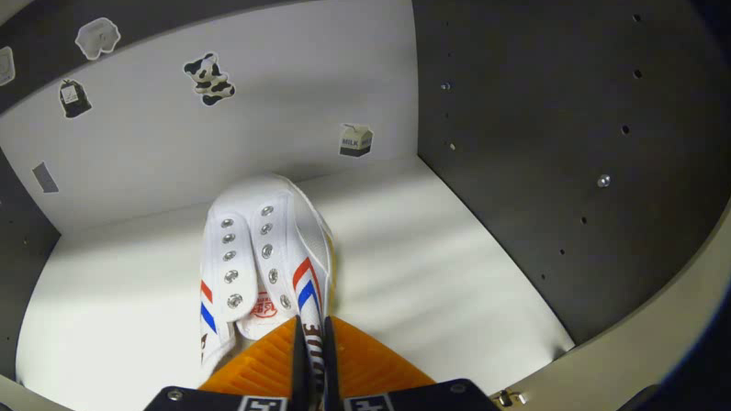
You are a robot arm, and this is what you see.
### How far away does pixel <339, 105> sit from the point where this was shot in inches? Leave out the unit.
10.6

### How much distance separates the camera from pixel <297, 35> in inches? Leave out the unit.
8.1

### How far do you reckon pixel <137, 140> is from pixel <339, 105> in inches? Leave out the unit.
8.2

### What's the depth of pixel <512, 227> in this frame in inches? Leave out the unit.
8.3

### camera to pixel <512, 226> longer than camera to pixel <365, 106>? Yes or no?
no

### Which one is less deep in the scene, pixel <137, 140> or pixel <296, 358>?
pixel <296, 358>

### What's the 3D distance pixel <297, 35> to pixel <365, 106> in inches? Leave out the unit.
4.2

